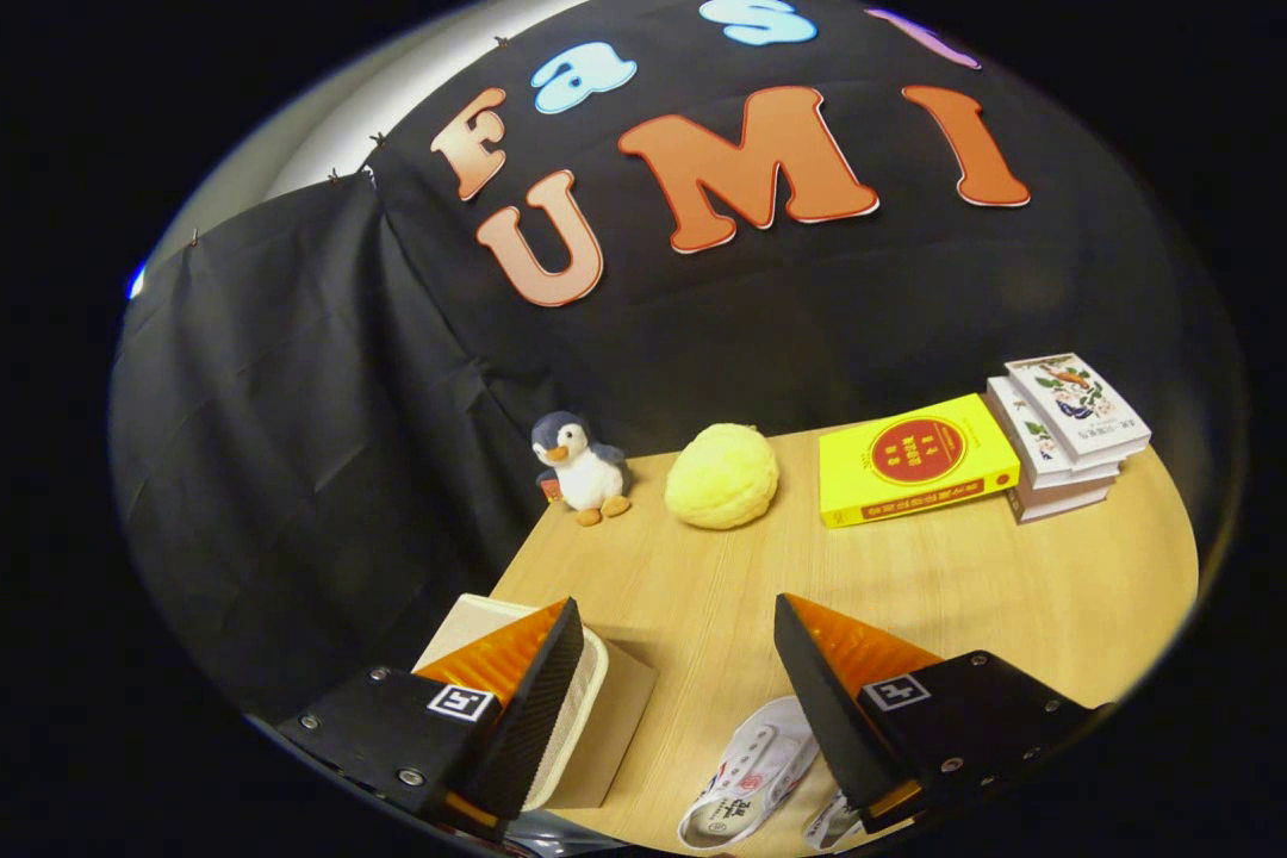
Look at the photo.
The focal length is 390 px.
With the gripper camera view in mind, would the yellow round plush be wider than 11 cm? (yes/no)
=> yes
To get to the yellow round plush in this view, which way must the yellow book slide, left or right?
=> left
The yellow book is where the plush penguin has to end up. Which way does it move, left or right?
=> right
If the gripper picked up the plush penguin, would it bring it closer to the camera or farther from the camera to place it at the yellow book?
=> closer
